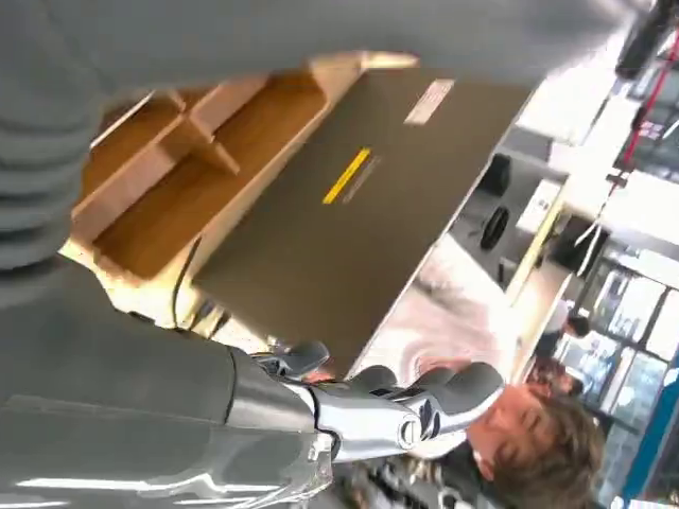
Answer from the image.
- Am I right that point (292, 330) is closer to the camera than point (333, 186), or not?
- yes
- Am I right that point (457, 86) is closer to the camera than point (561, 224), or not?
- yes
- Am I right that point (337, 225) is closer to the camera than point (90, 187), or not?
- no
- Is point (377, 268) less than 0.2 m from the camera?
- no
